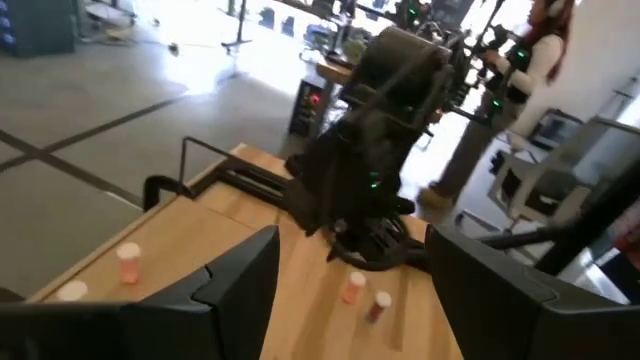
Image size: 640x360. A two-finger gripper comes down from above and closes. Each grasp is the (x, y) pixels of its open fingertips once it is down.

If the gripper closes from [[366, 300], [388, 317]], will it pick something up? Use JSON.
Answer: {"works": true}

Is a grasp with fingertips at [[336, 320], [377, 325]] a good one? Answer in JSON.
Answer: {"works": false, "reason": "misses"}

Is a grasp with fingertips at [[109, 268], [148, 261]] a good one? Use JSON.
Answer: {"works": true}

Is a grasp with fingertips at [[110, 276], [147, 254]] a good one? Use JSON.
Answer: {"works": true}

